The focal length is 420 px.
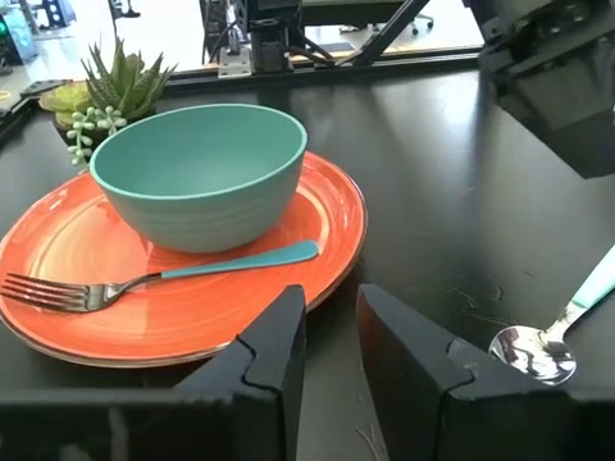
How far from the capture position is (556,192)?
0.371 meters

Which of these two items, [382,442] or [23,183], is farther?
[23,183]

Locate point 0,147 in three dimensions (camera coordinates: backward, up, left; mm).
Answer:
(-500, 102, 380)

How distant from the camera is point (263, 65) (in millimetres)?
643

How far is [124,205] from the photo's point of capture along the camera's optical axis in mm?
247

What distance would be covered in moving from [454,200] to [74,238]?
1.037 feet

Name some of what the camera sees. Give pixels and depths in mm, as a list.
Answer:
- teal-handled fork [160,277]: 279 mm

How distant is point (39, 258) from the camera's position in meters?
0.291

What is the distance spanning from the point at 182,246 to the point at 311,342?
0.338 ft

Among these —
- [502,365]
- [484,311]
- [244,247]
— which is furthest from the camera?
[244,247]

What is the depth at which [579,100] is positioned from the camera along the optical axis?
0.223 m

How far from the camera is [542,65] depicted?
22.3cm

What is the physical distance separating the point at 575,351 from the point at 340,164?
0.860ft

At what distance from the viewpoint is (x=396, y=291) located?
0.936 ft

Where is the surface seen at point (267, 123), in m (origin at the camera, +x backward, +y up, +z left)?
(-0.334, 0.086, 0.033)

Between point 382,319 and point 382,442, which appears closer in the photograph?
point 382,319

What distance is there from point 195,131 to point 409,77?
40.8 centimetres

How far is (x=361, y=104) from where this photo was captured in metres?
0.558
